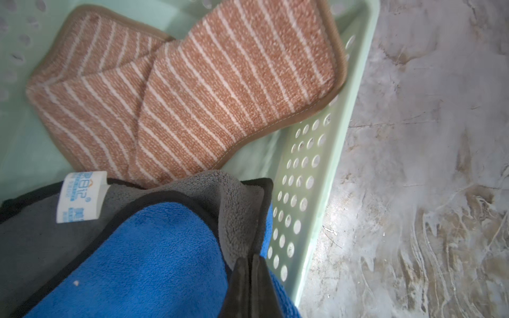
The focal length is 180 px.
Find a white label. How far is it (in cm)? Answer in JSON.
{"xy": [81, 197], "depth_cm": 13.7}
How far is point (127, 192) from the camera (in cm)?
14.4
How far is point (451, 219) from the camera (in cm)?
21.9
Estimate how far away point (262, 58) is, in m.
0.118
